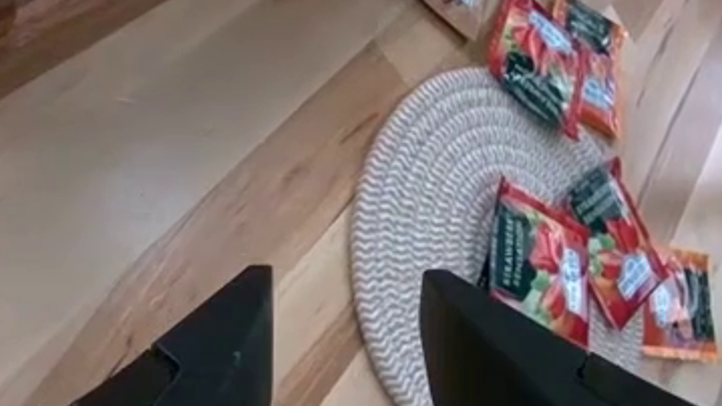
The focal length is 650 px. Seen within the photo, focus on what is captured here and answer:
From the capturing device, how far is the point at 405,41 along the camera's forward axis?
308mm

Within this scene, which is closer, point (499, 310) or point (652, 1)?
point (499, 310)

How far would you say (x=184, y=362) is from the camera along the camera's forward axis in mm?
70

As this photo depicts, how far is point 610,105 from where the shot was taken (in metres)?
0.40

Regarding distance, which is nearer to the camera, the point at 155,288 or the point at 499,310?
the point at 499,310

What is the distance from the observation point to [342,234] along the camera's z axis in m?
0.27

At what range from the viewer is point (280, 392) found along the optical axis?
236mm

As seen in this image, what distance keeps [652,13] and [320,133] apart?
310 millimetres

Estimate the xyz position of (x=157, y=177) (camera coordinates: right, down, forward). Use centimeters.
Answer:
(-7.1, -0.9, 22.1)

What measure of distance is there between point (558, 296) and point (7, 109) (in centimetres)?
24.7

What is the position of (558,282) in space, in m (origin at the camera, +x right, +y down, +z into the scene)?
(0.092, 0.037, 0.318)

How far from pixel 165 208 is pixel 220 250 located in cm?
2.5

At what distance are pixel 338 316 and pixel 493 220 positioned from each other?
9.1 cm

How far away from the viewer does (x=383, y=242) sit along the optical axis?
27.2 cm

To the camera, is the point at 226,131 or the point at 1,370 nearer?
the point at 1,370

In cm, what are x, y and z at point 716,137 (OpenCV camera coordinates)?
(25.4, -4.7, 49.0)

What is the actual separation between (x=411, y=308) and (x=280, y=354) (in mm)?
62

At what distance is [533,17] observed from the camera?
366mm

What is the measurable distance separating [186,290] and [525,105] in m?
0.21

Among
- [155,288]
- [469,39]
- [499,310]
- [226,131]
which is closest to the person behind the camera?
[499,310]

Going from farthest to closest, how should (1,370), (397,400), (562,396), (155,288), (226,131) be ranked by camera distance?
(397,400), (226,131), (155,288), (1,370), (562,396)

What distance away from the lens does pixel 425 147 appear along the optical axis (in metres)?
0.30

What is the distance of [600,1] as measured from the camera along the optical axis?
42.6cm
